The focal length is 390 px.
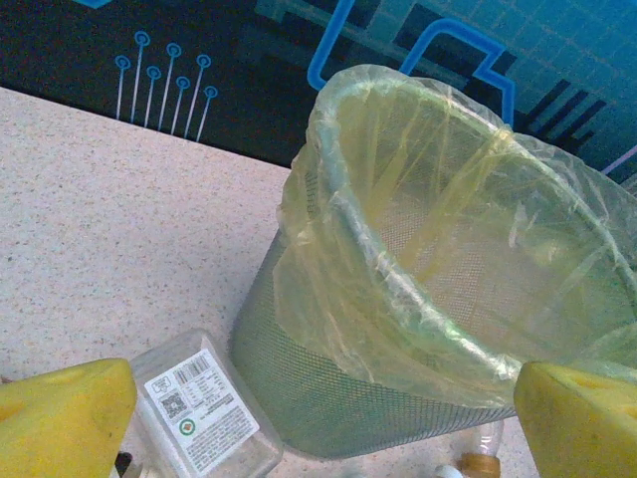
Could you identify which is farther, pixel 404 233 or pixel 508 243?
pixel 404 233

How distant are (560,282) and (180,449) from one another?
1.105 ft

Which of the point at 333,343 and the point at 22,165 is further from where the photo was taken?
the point at 22,165

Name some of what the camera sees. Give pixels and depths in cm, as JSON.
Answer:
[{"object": "white label", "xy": [199, 413], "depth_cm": 31.5}]

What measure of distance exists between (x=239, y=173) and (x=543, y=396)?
1.767 ft

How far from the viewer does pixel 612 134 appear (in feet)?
2.135

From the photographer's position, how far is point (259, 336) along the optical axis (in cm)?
31.6

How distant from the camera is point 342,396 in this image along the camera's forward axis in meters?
0.257

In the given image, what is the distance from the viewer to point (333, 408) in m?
0.273

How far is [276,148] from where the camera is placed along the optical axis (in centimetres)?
60.9

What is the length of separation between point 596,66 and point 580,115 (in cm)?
8.4

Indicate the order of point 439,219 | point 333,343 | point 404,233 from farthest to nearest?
point 404,233 → point 439,219 → point 333,343

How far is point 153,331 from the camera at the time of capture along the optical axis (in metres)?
0.388

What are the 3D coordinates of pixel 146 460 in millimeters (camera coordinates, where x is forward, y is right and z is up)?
(315, -141, -183)

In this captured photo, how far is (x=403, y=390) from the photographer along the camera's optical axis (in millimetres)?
204

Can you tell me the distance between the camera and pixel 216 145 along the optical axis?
0.593 meters

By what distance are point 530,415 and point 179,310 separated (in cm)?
38.2

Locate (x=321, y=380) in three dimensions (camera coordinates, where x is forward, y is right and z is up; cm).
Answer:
(26.1, 0.2, -9.6)
